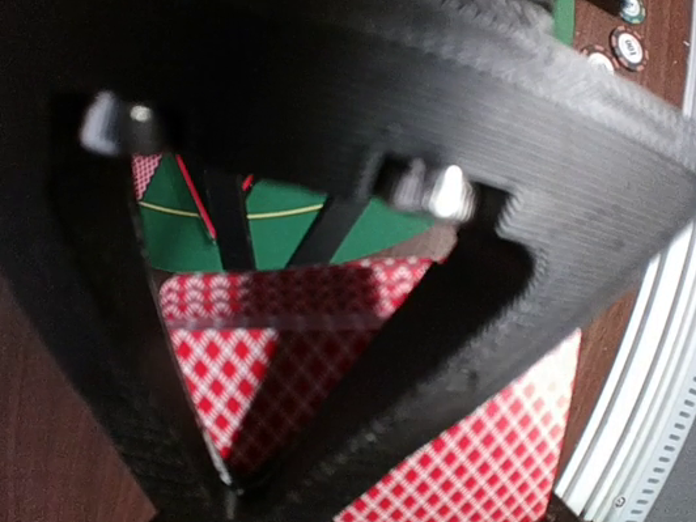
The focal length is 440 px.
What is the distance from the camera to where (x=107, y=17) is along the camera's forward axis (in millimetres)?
23

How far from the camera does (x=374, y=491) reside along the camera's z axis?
0.062 m

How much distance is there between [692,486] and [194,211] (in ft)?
1.642

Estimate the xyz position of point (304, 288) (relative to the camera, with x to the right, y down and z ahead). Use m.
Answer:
(-0.006, 0.004, 0.061)

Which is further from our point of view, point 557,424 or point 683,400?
point 683,400

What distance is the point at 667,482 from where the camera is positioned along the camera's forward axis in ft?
0.977

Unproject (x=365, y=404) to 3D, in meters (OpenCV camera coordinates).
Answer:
(0.002, 0.016, 0.048)

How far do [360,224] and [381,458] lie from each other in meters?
0.222

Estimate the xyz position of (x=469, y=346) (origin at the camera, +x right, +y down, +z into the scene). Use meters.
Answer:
(0.011, 0.008, 0.040)

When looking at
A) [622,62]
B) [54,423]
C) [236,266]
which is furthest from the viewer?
[622,62]

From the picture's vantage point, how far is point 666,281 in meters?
0.289

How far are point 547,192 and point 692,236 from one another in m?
0.377

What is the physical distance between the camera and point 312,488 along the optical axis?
0.166 ft

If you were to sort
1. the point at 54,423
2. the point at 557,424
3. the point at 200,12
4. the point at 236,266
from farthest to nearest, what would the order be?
1. the point at 54,423
2. the point at 236,266
3. the point at 557,424
4. the point at 200,12

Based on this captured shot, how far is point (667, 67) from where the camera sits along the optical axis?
0.932ft

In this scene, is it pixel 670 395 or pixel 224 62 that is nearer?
pixel 224 62

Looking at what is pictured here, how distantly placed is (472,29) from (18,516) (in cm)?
42.4

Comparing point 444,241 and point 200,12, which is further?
point 444,241

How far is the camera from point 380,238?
0.267m

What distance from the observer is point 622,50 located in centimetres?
27.7

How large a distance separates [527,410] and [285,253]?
0.214 m

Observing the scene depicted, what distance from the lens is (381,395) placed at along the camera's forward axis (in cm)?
4.7

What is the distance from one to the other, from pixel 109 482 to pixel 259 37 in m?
0.334
